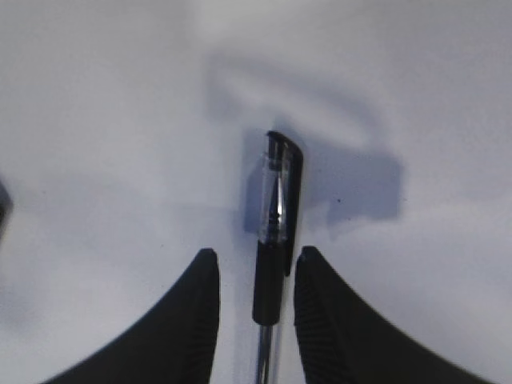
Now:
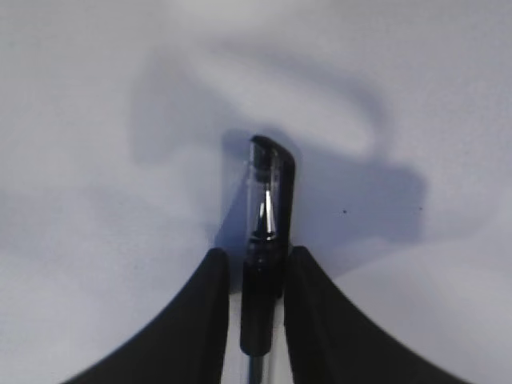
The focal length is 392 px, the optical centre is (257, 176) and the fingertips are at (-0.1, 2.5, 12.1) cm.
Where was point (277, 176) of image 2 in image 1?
[287, 165]
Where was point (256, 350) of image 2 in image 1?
[266, 320]
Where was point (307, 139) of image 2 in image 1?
[312, 134]
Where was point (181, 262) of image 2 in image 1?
[201, 240]
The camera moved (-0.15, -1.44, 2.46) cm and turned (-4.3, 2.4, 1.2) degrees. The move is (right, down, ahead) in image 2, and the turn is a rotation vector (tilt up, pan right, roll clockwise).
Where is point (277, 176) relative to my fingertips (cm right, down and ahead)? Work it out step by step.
Match in image 1: (287, 165)
Lens distortion: small
Corrected for the turn = (287, 165) rotated by (4.3, -2.4, -1.2) degrees = (270, 135)
Parallax in y = 135 − 176 = -41 px
Pixels from centre = 135 − 176 = -41 px
Depth = (focal length × move down − pixels from centre × move ahead) ÷ parallax = (392 × (-1.44) − (-41) × 2.46) ÷ (-41) = (-564.48 − (-100.86)) ÷ (-41) = -463.62 ÷ (-41) = 11.3 cm
Right of the camera = (x − centre x) × depth ÷ focal length = (277 − 257) × 11.3 ÷ 392 = 0.6 cm
Down from the camera = (y − centre y) × depth ÷ focal length = (176 − 176) × 11.3 ÷ 392 = 0.0 cm
From the fingertips = (right, down, depth) − fingertips = (0.6, 0.0, 11.3) − (-0.1, 2.5, 12.1) = (0.7, -2.5, -0.8) cm
Between the fingers? no
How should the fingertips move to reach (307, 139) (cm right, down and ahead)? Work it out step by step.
Match in image 1: (312, 134)
Lens distortion: small
Corrected for the turn = (312, 134) rotated by (4.3, -2.4, -1.2) degrees = (295, 103)
Parallax in y = 103 − 139 = -36 px
Pixels from centre = 103 − 176 = -73 px
Depth = (focal length × move down − pixels from centre × move ahead) ÷ parallax = (392 × (-1.44) − (-73) × 2.46) ÷ (-36) = (-564.48 − (-179.58)) ÷ (-36) = -384.9 ÷ (-36) = 10.7 cm
Right of the camera = (x − centre x) × depth ÷ focal length = (307 − 257) × 10.7 ÷ 392 = 1.4 cm
Down from the camera = (y − centre y) × depth ÷ focal length = (139 − 176) × 10.7 ÷ 392 = -1.0 cm
From the fingertips = (right, down, depth) − fingertips = (1.4, -1.0, 10.7) − (-0.1, 2.5, 12.1) = (1.5, -3.5, -1.4) cm
Between the fingers? no
